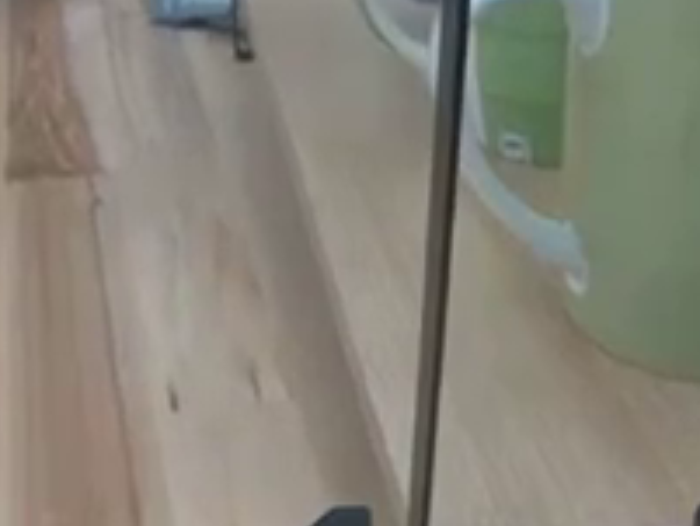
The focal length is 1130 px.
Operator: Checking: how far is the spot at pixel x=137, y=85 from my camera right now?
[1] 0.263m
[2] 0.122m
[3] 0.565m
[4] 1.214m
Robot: 3
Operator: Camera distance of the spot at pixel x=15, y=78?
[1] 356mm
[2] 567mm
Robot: 2
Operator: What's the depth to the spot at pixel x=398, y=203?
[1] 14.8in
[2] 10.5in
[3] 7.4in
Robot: 1
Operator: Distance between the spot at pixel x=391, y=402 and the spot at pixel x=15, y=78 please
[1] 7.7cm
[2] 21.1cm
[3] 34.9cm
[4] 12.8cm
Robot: 3
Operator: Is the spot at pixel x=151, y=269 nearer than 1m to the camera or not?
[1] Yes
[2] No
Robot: 1
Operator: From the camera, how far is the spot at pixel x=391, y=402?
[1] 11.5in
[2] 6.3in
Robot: 1
